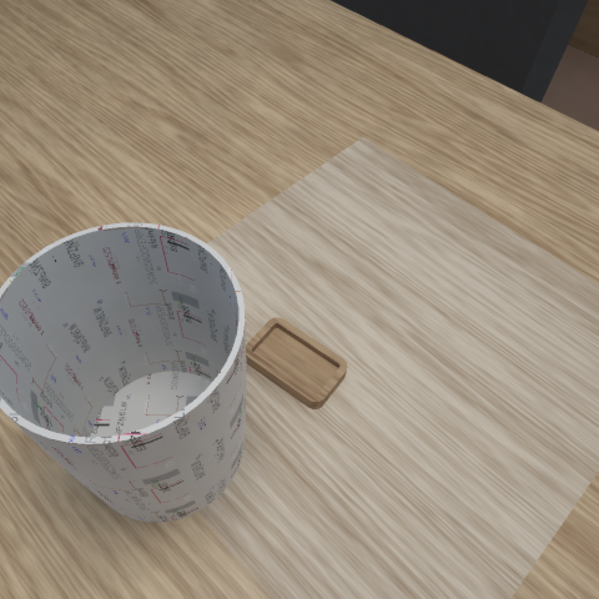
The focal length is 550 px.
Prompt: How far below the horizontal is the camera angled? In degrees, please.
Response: 55

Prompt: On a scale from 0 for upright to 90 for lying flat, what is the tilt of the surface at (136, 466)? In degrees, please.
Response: 1

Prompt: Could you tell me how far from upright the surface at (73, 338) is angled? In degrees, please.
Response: 2

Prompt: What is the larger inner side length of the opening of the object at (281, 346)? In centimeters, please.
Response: 6.7

